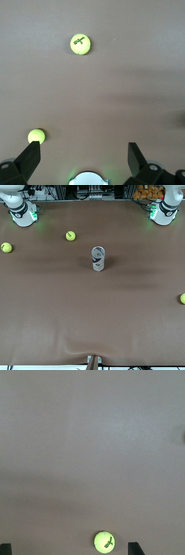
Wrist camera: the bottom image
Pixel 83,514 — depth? 675 millimetres
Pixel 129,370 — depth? 634 millimetres
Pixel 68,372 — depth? 635 millimetres
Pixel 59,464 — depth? 661 millimetres
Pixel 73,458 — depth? 659 millimetres
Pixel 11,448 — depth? 657 millimetres
